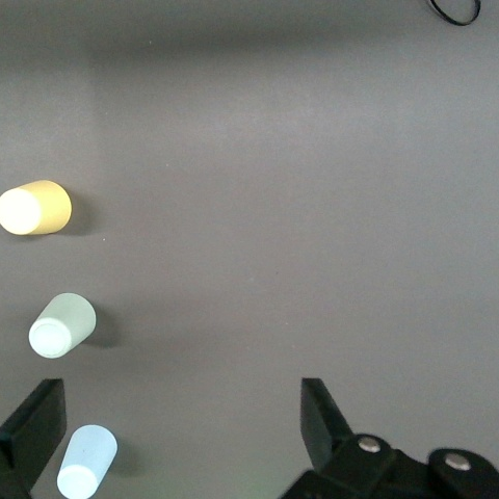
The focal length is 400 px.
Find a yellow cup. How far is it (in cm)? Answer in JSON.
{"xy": [37, 207], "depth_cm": 49.6}
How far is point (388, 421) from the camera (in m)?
0.634
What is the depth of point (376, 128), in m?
0.554
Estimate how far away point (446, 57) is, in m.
0.537
